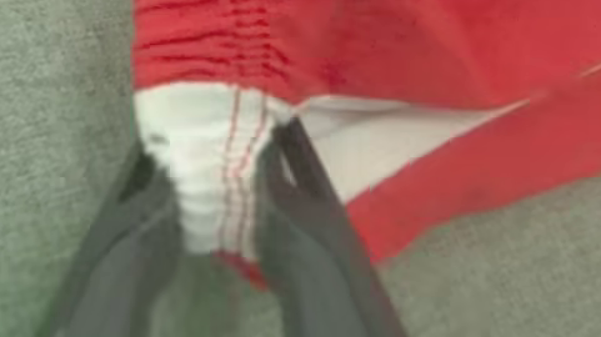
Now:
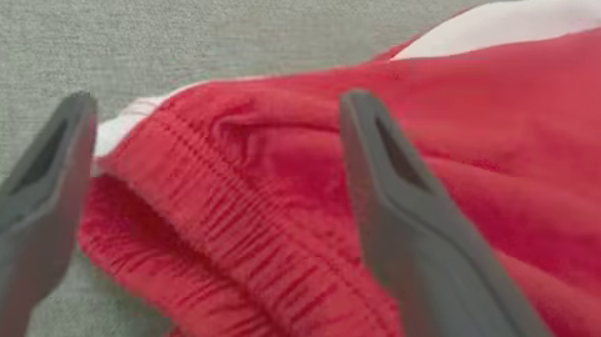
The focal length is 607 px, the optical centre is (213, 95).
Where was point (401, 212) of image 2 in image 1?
on the gripper
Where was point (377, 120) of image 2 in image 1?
moved
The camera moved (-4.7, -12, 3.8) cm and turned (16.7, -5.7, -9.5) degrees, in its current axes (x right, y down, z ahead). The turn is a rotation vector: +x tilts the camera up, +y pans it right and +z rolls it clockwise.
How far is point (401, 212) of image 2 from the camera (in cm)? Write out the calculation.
In image 1: it moves with the camera, so can't triangulate
Depth ≈ 8.0 cm
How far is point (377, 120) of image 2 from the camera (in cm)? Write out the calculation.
In image 1: it moved, so can't triangulate
Depth ≈ 9.8 cm
